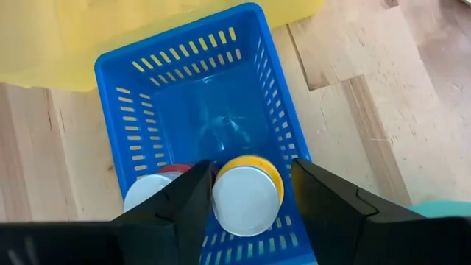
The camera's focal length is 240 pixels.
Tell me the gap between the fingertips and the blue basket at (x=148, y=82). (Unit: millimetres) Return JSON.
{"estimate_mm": 126}
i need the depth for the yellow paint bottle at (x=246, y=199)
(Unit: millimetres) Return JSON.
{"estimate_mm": 94}
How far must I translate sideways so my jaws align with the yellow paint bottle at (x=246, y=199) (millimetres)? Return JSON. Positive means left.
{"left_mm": 6}
